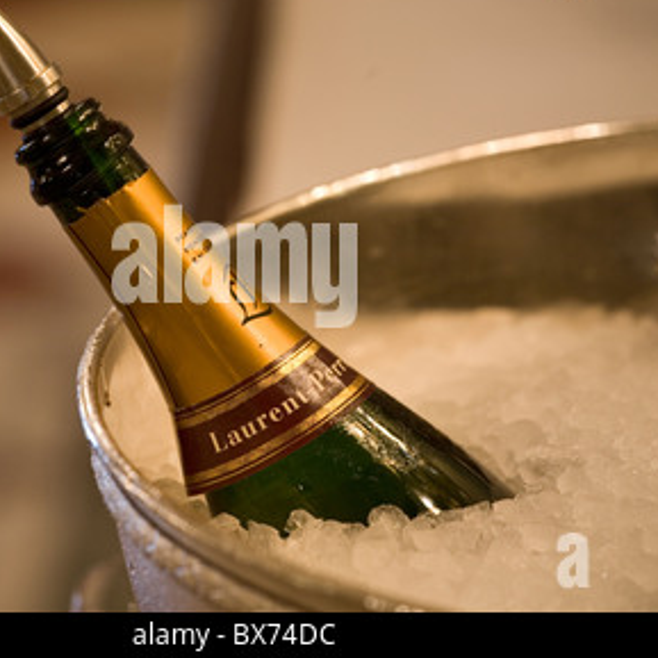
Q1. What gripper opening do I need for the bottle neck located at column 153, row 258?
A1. About 1.2 inches across.

